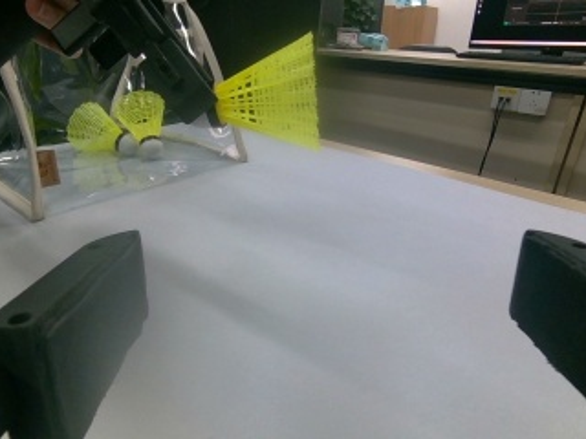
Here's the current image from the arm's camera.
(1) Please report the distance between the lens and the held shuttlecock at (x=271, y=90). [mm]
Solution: 215
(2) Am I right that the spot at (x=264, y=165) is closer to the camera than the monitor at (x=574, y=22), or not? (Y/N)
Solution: Y
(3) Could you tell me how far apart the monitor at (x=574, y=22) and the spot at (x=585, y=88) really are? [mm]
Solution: 336
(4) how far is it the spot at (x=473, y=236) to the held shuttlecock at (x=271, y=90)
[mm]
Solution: 223
